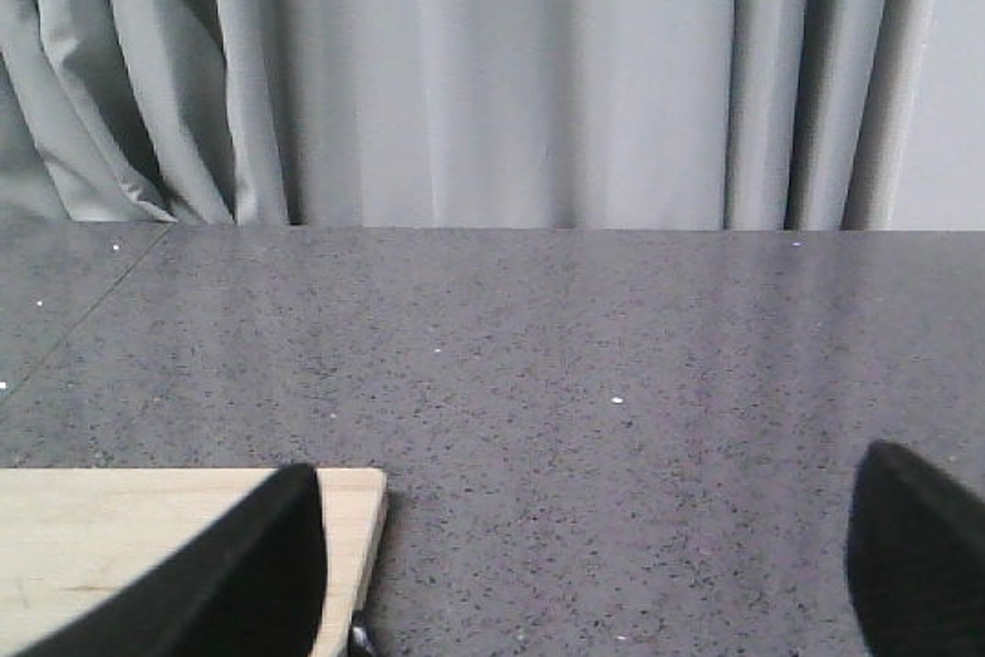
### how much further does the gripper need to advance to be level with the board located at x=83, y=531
214 millimeters

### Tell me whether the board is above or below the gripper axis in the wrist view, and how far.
down: 158 millimeters

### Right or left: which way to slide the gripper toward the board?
left

